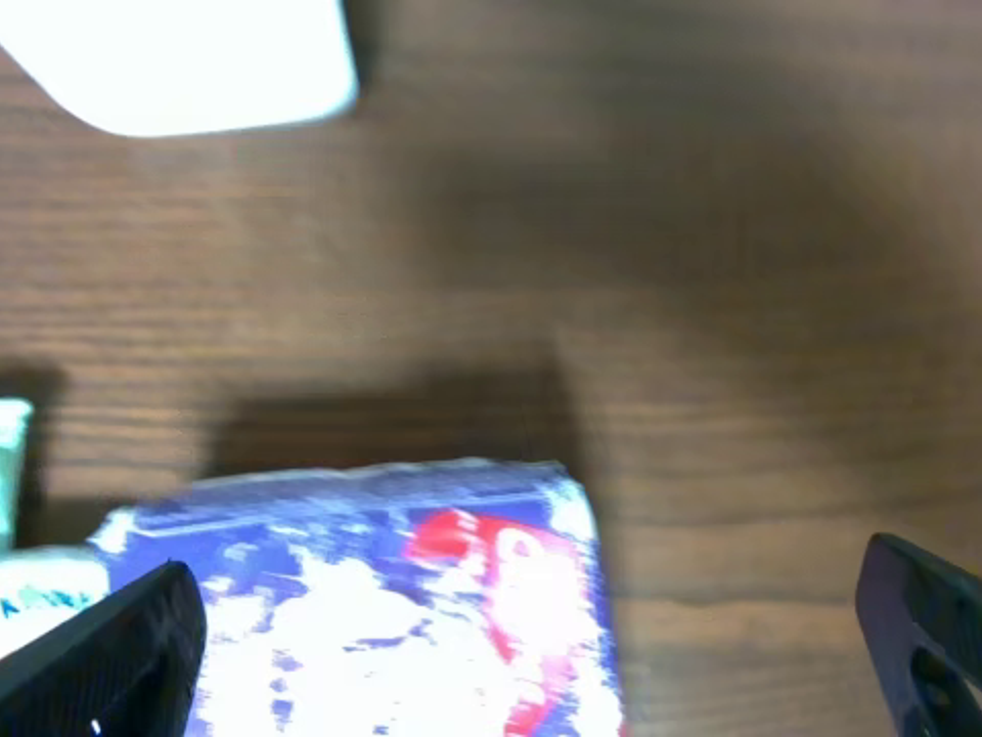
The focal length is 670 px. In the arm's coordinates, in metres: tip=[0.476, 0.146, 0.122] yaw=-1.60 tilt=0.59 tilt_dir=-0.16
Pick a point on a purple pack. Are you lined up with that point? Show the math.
Purple pack: at (399, 580)
Where the gripper would land: (491, 553)
Error right in the image ≈ -0.022 m
Error up in the image ≈ -0.006 m
Image right, in the arm's axes = (cos(yaw), sin(yaw)) = (cos(-1.60), sin(-1.60)) = (-0.029, -1.000)
Image up, in the arm's axes = (-sin(yaw), cos(yaw)) = (1.000, -0.029)
Move = error right × image right + error up × image up = -0.022 × (-0.029, -1.000) + (-0.006) × (1.000, -0.029) = (-0.005, 0.022) m
Target = tip + move = (0.476, 0.146) + (-0.005, 0.022) = (0.471, 0.168) m
Distance to move = √((-0.005)² + 0.022²) = 0.023 m
Lined up (within 0.02 m)? 0.023 ≥ 0.02, so no
